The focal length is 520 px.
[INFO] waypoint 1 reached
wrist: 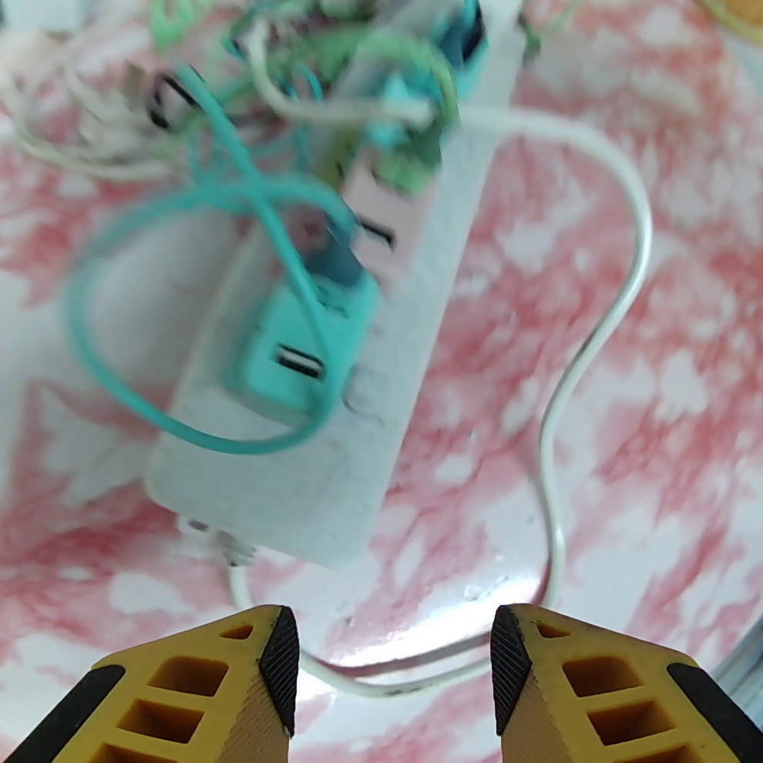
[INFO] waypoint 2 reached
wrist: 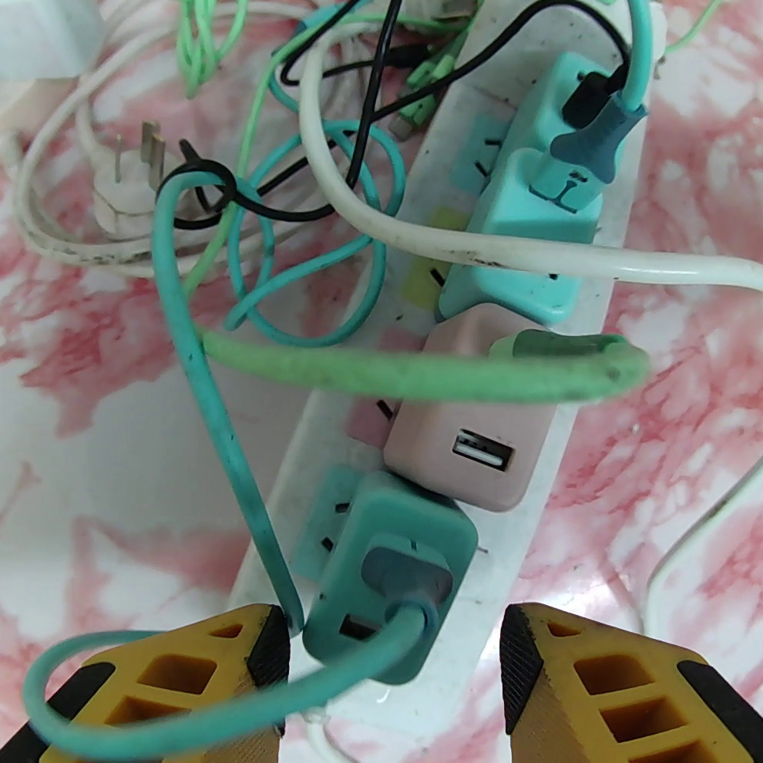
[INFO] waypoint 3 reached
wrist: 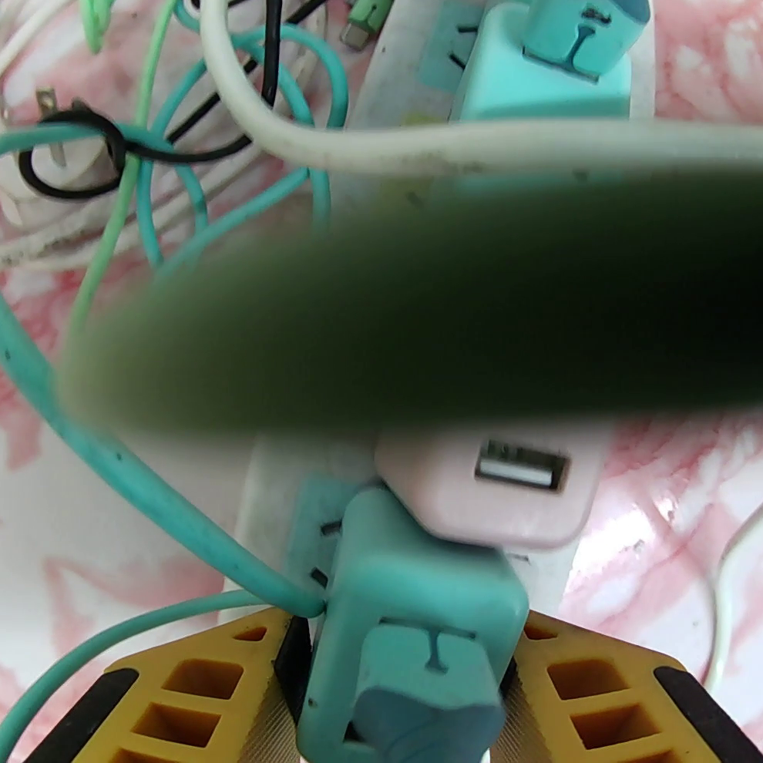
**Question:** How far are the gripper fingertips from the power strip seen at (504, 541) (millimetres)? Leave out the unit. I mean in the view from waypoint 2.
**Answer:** 67

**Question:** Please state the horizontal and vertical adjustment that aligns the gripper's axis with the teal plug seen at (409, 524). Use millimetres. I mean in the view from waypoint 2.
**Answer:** 9 right, 13 up

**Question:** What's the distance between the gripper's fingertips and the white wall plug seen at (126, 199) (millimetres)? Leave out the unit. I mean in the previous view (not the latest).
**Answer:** 140

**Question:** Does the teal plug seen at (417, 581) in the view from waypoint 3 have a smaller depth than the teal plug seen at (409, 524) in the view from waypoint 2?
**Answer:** yes

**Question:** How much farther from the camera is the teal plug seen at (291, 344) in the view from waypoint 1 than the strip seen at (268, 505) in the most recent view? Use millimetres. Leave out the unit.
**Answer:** 22

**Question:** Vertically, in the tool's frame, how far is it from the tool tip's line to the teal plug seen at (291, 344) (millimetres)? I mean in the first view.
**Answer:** 30 up

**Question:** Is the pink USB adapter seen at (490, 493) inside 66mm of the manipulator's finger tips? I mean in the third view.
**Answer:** yes

